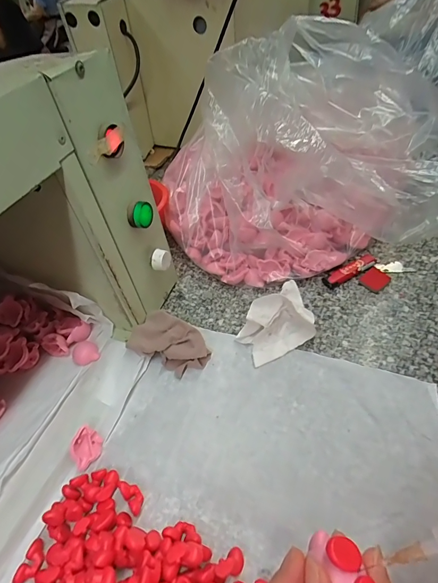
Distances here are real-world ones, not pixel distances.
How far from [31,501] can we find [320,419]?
273mm

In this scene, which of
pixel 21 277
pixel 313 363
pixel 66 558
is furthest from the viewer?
pixel 21 277

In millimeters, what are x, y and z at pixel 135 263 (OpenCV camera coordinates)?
(-94, -32, 403)

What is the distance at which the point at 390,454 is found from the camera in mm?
315

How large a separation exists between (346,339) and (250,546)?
22.6 cm

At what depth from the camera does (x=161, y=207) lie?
54.9cm

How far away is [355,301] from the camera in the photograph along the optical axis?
44.2 centimetres

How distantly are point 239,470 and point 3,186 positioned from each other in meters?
0.292

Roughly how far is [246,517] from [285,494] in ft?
0.123

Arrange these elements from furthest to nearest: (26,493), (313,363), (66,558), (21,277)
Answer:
(21,277) > (313,363) > (26,493) > (66,558)

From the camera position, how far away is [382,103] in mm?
521

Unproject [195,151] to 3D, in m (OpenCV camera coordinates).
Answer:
(-0.033, -0.202, 0.516)

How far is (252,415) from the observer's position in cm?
35.5

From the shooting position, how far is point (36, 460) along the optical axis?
0.332 m

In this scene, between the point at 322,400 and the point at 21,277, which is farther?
the point at 21,277

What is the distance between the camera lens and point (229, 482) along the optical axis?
314mm

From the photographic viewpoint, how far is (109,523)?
11.49 inches

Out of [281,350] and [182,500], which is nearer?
[182,500]

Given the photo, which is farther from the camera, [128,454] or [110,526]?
[128,454]

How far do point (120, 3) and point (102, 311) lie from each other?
1.867ft

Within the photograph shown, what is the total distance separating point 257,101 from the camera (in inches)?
15.71

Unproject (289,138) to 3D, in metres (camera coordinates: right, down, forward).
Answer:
(0.077, -0.167, 0.392)

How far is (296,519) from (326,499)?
0.030 metres
